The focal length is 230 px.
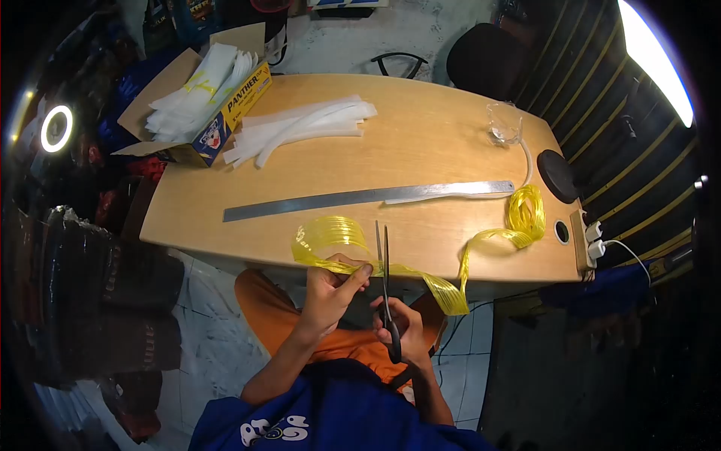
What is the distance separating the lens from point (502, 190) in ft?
1.45

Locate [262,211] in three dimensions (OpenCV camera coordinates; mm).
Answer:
(-186, -49, 422)

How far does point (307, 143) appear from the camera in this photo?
1.544 feet

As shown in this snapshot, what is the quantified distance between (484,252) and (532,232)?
116mm

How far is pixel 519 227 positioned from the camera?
1.259 ft

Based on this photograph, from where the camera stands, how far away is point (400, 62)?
3.560 ft

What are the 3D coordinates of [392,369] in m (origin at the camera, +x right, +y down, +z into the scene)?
(0.082, 0.317, 0.482)

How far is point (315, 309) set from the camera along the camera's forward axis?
27.7cm

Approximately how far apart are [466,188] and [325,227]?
1.101ft

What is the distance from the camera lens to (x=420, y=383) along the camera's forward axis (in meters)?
0.33

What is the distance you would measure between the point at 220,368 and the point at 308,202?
1.10 m

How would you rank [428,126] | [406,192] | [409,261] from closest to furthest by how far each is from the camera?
1. [409,261]
2. [406,192]
3. [428,126]

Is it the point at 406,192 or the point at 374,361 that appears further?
the point at 374,361

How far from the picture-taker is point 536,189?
0.38 m

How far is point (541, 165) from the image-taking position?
470 mm

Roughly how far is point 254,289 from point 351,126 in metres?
0.52

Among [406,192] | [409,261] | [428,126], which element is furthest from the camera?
[428,126]

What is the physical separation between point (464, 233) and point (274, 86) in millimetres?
647

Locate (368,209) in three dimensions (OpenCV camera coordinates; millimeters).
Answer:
(20, -49, 419)

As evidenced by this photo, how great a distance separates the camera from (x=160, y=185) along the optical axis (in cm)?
43.3

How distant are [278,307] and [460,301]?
0.50 meters

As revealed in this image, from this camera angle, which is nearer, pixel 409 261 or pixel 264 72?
pixel 409 261
